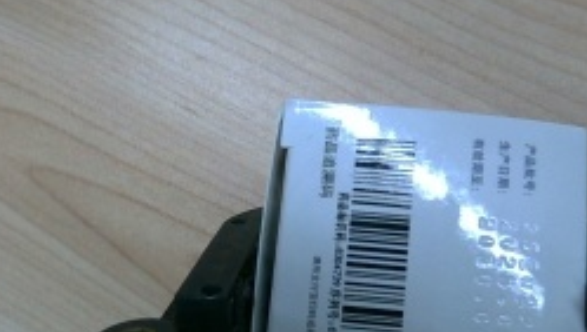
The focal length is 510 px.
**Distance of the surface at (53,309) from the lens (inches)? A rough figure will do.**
5

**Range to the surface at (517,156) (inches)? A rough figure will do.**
3

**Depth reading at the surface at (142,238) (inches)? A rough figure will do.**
5

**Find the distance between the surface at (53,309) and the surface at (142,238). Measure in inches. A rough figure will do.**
1

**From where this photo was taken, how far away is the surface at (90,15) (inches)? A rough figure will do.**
6

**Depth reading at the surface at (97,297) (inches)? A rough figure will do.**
5

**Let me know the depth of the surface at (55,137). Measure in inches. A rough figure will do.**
6

